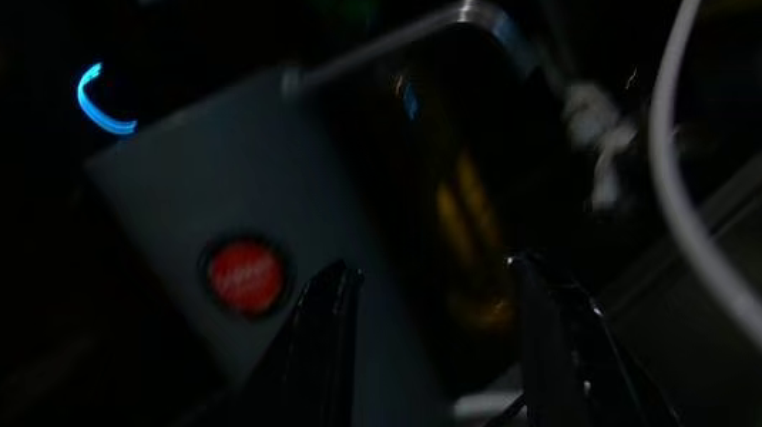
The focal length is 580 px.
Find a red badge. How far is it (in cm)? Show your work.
Location: (244, 271)
Edges: (225, 242), (271, 311)
Size in pixels = √((271 − 225)² + (311 − 242)²) = 83 px
Physical size ≈ 3.8 cm
Distance from the camera = focal length × physical size / size in pixels = 580 × 3.8 / 83 = 26.6 cm
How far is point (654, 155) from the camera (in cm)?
32.1
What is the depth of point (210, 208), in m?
0.26
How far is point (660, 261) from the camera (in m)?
0.43
